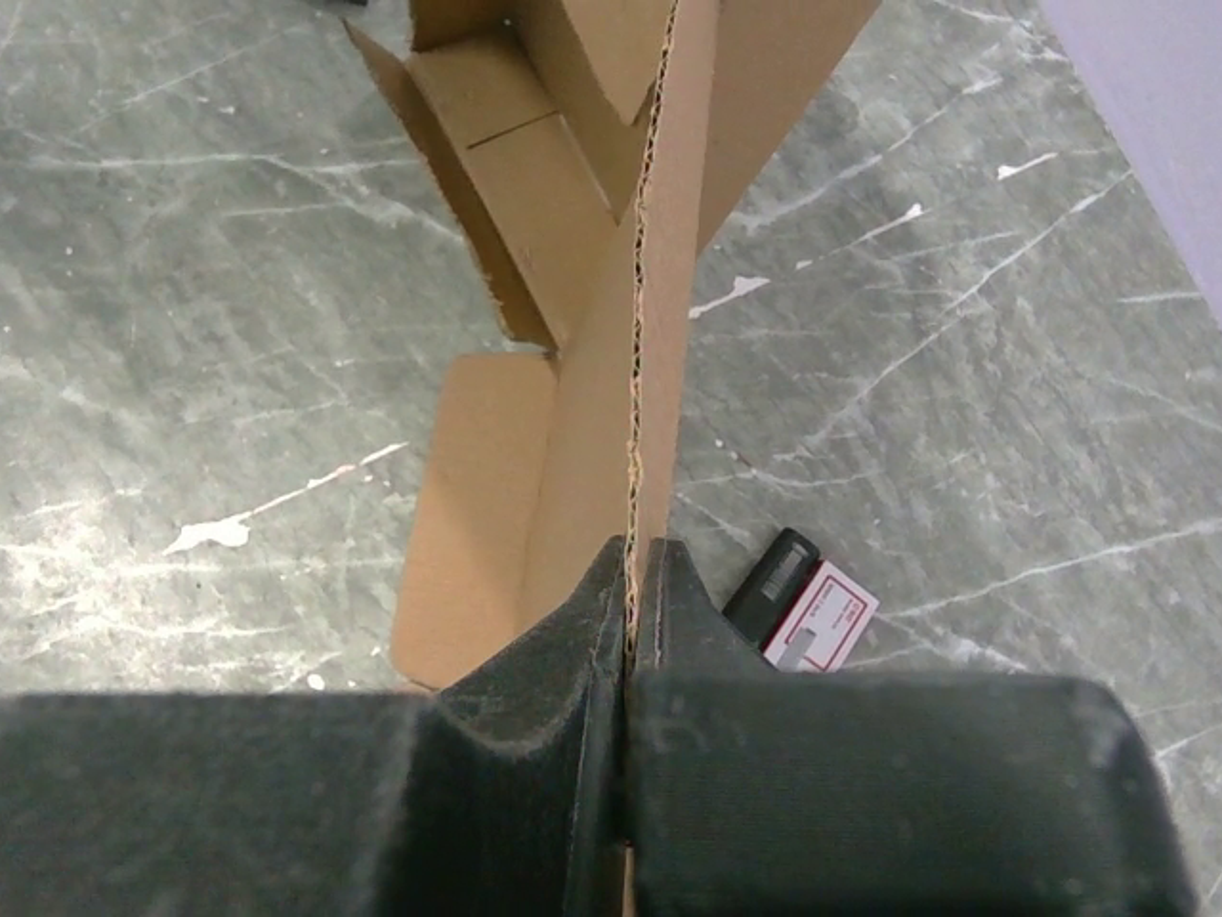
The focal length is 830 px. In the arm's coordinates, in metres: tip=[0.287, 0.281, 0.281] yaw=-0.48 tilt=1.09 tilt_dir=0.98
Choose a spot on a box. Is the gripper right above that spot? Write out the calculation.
Box: at (568, 148)
Going straight down, the gripper lands at: (555, 603)
Error right in the image ≈ -0.003 m
Error up in the image ≈ 0.241 m
Image right, in the arm's axes = (cos(yaw), sin(yaw)) = (cos(-0.48), sin(-0.48)) = (0.887, -0.462)
Image up, in the arm's axes = (-sin(yaw), cos(yaw)) = (0.462, 0.887)
Move = error right × image right + error up × image up = -0.003 × (0.887, -0.462) + 0.241 × (0.462, 0.887) = (0.109, 0.215) m
Target = tip + move = (0.287, 0.281) + (0.109, 0.215) = (0.396, 0.496) m
Length of the move = √(0.109² + 0.215²) = 0.241 m
Lined up (within 0.02 m)? 0.241 ≥ 0.02, so no
